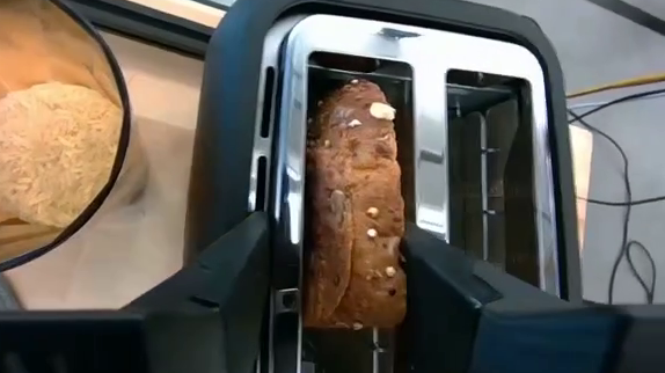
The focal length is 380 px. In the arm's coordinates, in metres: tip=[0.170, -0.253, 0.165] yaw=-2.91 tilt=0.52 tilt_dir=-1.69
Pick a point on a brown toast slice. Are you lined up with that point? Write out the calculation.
Brown toast slice: pixel (355, 210)
Going straight down, the gripper lands at: (332, 234)
Offset right in the image ≈ 0.001 m
Offset up in the image ≈ 0.007 m
Image right, in the arm's axes = (cos(yaw), sin(yaw)) = (cos(-2.91), sin(-2.91)) = (-0.973, -0.230)
Image up, in the arm's axes = (-sin(yaw), cos(yaw)) = (0.230, -0.973)
Move = offset right × image right + offset up × image up = 0.001 × (-0.973, -0.230) + 0.007 × (0.230, -0.973) = (0.001, -0.007) m
Target = tip + move = (0.170, -0.253) + (0.001, -0.007) = (0.171, -0.260) m
Distance to move = √(0.001² + (-0.007)²) = 0.007 m
Lined up (within 0.02 m)? 0.007 < 0.02, so yes
